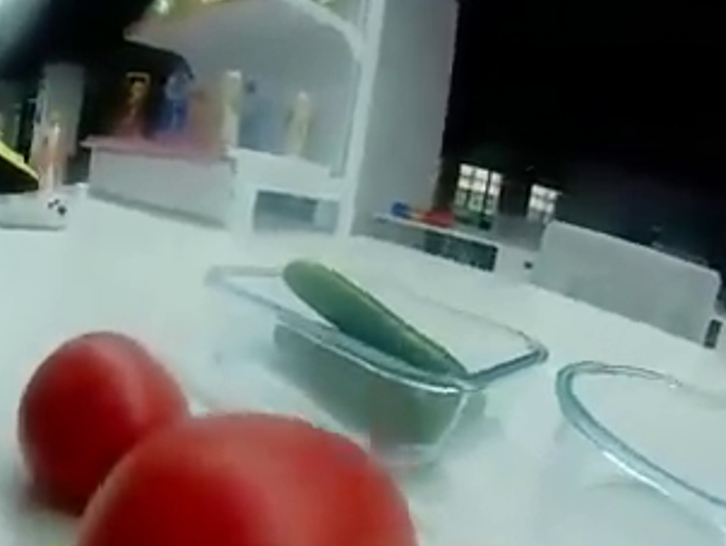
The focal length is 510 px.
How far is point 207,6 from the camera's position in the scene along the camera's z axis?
1067 mm

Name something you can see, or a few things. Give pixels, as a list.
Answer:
- clear rectangular container [378,361]
- empty round glass bowl [698,450]

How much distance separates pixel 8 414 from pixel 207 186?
2.922ft

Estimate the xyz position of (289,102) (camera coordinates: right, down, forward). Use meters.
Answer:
(-0.177, -0.453, 1.281)

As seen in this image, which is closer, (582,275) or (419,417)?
(419,417)

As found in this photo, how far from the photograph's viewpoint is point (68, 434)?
0.136m

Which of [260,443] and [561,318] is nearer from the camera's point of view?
[260,443]

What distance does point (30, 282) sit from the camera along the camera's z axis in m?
0.402

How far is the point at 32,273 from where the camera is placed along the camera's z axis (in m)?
0.437

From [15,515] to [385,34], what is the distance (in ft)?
11.034

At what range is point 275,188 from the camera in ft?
3.532

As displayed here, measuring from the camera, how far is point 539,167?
11.771ft

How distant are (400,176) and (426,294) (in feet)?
9.478

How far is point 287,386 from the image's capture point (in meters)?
0.307

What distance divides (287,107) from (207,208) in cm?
40.0

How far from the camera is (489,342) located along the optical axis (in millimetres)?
315

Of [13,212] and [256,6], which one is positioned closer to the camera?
[13,212]

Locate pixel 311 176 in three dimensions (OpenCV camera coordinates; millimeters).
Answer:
(-114, -223, 1160)
